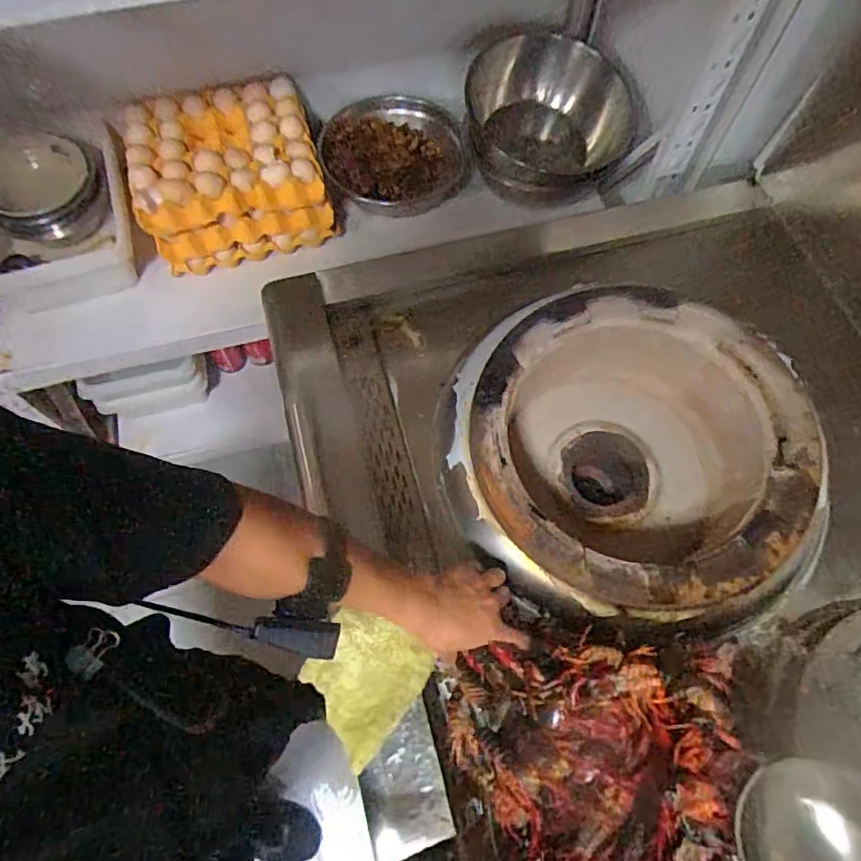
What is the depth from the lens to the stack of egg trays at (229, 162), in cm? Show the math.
Opposite edges: (130, 201), (317, 154)
Actual size parallel to the image plane ~ 31.1 cm
Size in pixels = sqrt((317 - 130)**2 + (201 - 154)**2) = 193 px
Focal length ~ 570 px
Distance from the camera = focal length * actual size / size in pixels = 570 * 31.1 / 193 = 91.8 cm
